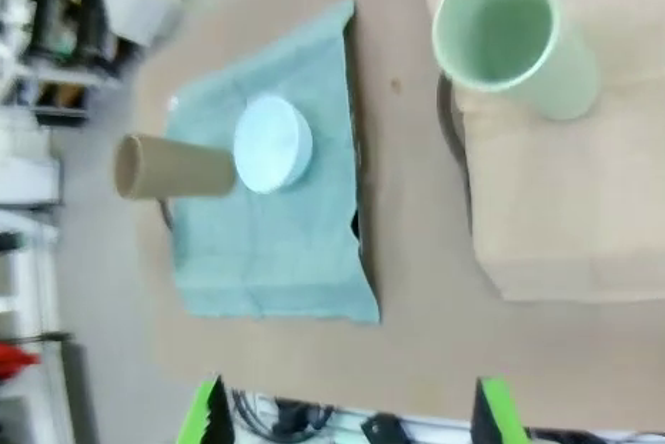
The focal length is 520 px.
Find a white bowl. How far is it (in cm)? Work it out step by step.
Location: (273, 139)
Edges: (273, 94), (273, 192)
Size in the image = 192 - 94 = 98 px
Actual size ~ 11.5 cm
Depth = focal length * actual size / size in the image = 520 * 11.5 / 98 = 61.0 cm
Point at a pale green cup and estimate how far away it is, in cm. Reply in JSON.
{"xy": [504, 39], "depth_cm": 36.4}
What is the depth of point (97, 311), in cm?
322.1
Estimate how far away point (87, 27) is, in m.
2.486
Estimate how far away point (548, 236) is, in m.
0.422
